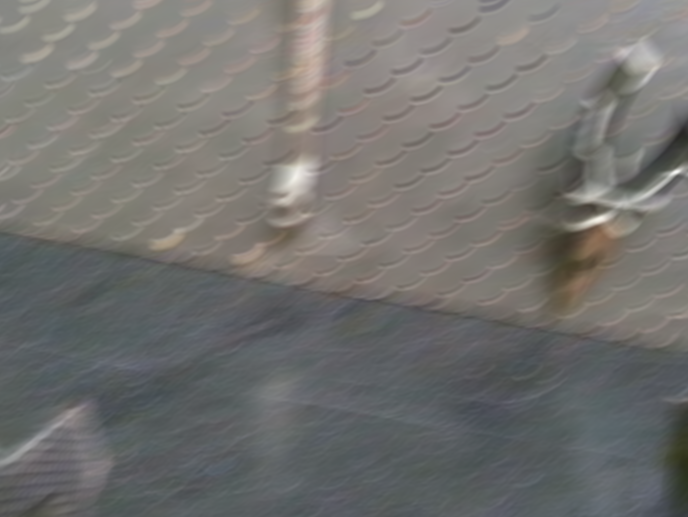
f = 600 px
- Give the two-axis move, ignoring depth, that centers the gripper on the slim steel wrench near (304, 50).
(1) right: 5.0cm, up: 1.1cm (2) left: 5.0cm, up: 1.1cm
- (2)
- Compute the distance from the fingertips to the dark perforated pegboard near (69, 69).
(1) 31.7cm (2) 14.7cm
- (1)
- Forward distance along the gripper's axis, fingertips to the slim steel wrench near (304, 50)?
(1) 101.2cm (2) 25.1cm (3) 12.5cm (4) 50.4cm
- (2)
